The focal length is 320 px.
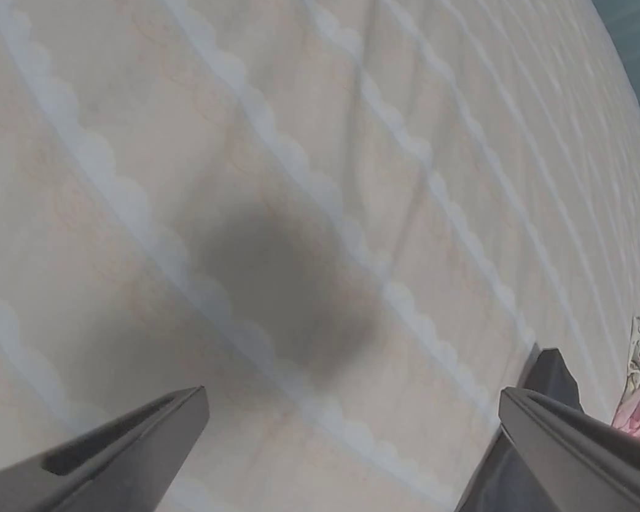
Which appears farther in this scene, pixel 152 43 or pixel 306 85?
pixel 306 85

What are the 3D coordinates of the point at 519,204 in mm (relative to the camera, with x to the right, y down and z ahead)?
(178, -45, 250)

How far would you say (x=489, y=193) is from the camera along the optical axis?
0.231 metres

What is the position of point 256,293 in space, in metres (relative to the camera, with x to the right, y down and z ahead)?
(-0.030, 0.018, 0.150)

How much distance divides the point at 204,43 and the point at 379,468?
0.260 m

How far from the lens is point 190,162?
13.8 cm

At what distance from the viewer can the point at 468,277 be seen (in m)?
0.216

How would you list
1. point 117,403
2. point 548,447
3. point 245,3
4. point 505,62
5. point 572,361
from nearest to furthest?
point 548,447, point 117,403, point 245,3, point 505,62, point 572,361

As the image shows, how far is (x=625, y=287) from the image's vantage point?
0.408 metres

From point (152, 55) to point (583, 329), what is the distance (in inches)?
19.04

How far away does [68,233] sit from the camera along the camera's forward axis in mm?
115

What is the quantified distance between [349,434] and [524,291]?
0.647 feet

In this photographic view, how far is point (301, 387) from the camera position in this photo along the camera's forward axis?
15.7cm

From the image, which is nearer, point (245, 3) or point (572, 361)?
point (245, 3)

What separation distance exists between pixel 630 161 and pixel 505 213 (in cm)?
61.0

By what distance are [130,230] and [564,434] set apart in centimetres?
16.3

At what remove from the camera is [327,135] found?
17.0 cm

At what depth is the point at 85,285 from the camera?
0.117 meters

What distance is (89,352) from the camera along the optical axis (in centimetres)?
11.6

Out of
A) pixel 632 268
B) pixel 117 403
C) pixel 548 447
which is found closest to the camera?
pixel 548 447

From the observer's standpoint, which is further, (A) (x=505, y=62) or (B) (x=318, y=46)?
(A) (x=505, y=62)

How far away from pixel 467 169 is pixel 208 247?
19.1cm

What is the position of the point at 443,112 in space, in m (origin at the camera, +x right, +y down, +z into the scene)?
(0.090, -0.106, 0.212)
